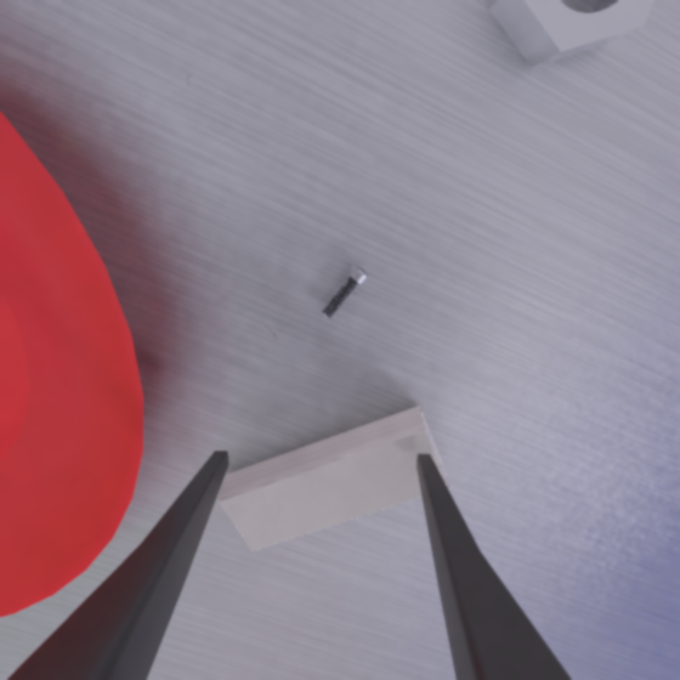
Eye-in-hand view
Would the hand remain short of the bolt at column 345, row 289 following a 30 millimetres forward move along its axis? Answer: nope
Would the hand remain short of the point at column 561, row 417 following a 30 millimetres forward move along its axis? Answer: nope
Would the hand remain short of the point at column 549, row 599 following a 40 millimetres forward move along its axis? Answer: nope
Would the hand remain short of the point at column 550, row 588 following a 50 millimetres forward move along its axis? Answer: nope
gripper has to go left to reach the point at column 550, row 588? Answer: nope
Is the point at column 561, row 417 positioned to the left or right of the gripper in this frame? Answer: Easy: right.
